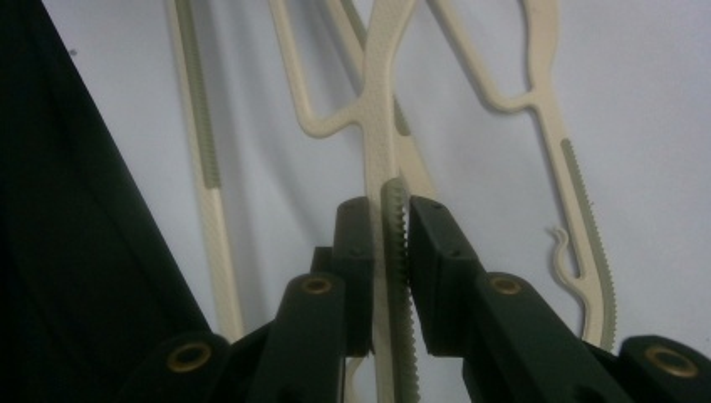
Q1. How far back from the lens is the spot at pixel (230, 120)?
A1. Around 17 cm.

Q2. What's the distance from my viewpoint to the spot at pixel (324, 103)?
A2. 17 cm or so.

Q3. Determine whether the spot at pixel (270, 252) is positioned at a distance of less than 7 cm from the camera.
A3. no

Q4. What's the distance from my viewpoint to the spot at pixel (171, 205)?
A4. Roughly 16 cm.

Q5. What depth would a depth sensor at the camera report for the spot at pixel (492, 106)?
A5. It's roughly 18 cm from the lens.

Q6. Give the depth of the spot at pixel (430, 324) relative to the camera.
A6. Approximately 7 cm.

Q7. What's the camera depth reading for the spot at pixel (416, 99)?
A7. Roughly 18 cm.

Q8. Now find how far the spot at pixel (416, 99) is from the spot at pixel (230, 120).
A8. 9 cm

